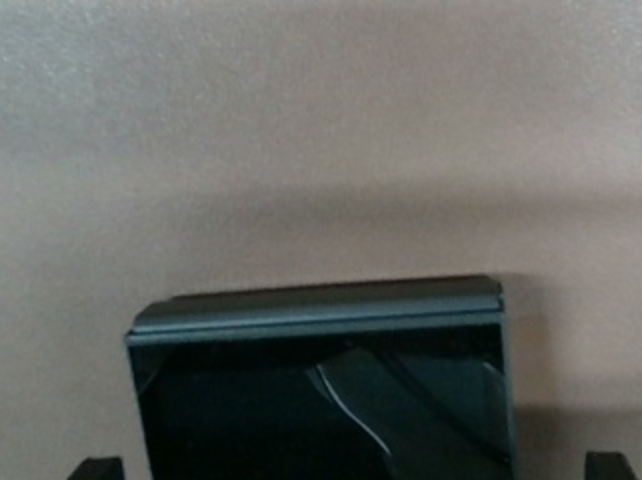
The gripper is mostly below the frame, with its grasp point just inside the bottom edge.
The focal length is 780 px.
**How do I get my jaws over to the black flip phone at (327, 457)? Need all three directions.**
Left 0.005 metres; up 0.013 metres; back 0.021 metres

